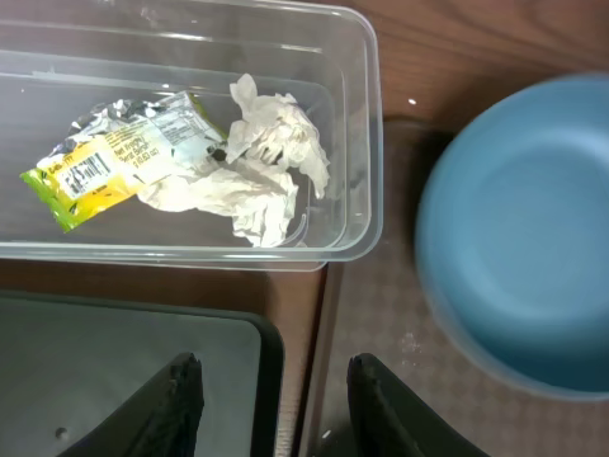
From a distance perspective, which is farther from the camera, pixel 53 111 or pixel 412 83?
pixel 412 83

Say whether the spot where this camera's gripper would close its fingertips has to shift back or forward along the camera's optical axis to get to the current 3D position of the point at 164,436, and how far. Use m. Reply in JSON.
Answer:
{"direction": "back", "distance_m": 0.027}

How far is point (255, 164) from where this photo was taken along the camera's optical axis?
0.267 metres

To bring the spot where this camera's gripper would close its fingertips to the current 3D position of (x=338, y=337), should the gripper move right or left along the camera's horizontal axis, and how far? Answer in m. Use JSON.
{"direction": "right", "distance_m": 0.032}

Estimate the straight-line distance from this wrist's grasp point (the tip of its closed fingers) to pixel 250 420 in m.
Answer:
0.211

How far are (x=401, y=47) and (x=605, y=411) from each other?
32.6 cm

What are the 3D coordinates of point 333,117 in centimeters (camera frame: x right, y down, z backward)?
(1.8, -7.1, -26.7)

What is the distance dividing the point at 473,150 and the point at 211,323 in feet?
0.730

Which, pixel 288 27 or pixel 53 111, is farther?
pixel 53 111

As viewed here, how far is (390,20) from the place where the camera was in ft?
1.114

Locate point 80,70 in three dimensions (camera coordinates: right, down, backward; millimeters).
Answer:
(-160, -113, -282)

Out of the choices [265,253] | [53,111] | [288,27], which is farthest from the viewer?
[53,111]

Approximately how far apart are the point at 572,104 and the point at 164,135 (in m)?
0.286

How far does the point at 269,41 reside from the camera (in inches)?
9.78

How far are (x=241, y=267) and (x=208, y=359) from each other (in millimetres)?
67

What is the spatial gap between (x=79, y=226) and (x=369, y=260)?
20.7cm

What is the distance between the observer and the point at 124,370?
267 millimetres

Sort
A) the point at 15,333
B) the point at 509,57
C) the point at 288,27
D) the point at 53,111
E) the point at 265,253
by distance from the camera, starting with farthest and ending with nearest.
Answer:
the point at 509,57 > the point at 53,111 > the point at 15,333 > the point at 288,27 > the point at 265,253

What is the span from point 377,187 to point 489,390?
0.675 feet

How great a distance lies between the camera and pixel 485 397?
0.315 m

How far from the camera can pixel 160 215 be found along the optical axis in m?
0.281

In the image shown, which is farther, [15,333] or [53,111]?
[53,111]

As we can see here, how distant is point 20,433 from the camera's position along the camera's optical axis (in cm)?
24.9

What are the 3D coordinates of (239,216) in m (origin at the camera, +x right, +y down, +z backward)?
(-0.043, -0.008, -0.269)

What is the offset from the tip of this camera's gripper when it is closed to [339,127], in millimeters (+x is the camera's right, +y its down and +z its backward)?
(29, -95, -158)

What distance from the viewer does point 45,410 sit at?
254 mm

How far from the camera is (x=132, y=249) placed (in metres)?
0.246
